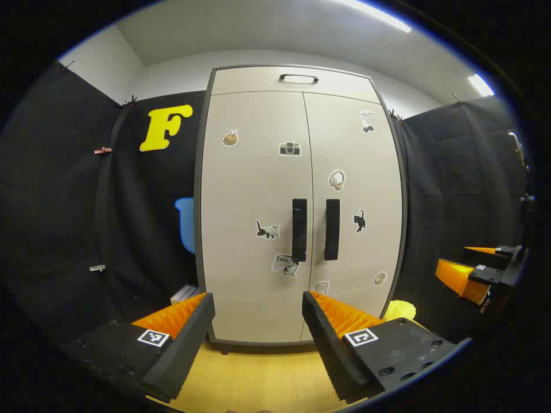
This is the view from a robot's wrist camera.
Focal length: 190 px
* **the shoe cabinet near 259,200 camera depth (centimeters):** 39.9
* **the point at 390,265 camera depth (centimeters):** 39.3
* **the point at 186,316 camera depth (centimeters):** 9.1
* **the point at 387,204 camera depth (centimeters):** 38.8
